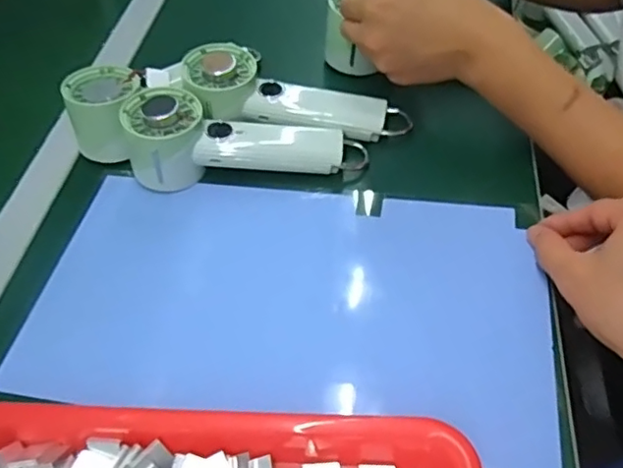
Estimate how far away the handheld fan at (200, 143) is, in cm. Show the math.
Endpoints: (127, 149), (366, 149)
Physical size ≈ 20.1 cm
Apparent size = 366 - 127 = 239 px
Focal length ≈ 580 px
Depth = focal length · physical size / apparent size = 580 · 20.1 / 239 = 48.8 cm
